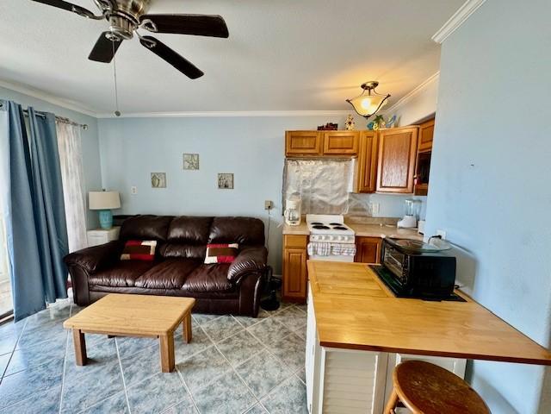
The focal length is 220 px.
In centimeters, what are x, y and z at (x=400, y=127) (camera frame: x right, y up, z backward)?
(143, 91, -245)

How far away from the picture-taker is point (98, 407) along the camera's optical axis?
1.39 metres

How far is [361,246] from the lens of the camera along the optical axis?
2.54m

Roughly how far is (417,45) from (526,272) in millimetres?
1569

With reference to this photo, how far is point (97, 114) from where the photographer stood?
3.25 meters

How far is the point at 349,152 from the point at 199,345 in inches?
104

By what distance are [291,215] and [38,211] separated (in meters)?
2.84

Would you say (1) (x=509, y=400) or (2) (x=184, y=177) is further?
(2) (x=184, y=177)

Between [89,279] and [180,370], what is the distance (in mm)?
1573

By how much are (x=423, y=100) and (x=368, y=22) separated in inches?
48.6

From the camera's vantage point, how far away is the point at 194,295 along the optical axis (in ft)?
7.63

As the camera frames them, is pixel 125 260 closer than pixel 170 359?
No

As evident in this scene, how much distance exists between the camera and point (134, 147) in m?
3.28

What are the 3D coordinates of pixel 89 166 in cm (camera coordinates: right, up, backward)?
(-272, 60, -314)

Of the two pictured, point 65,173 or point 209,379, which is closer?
point 209,379

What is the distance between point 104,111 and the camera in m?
3.17

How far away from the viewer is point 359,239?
254 cm

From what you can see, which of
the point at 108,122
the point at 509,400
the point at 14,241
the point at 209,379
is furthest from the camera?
the point at 108,122

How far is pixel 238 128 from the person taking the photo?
124 inches

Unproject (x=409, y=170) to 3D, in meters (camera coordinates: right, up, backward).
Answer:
(1.48, 0.41, -2.39)

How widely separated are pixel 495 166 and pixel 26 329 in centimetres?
388

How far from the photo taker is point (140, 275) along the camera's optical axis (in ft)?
7.84

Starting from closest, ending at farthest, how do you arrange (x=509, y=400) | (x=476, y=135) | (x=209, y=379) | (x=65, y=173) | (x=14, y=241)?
1. (x=509, y=400)
2. (x=476, y=135)
3. (x=209, y=379)
4. (x=14, y=241)
5. (x=65, y=173)
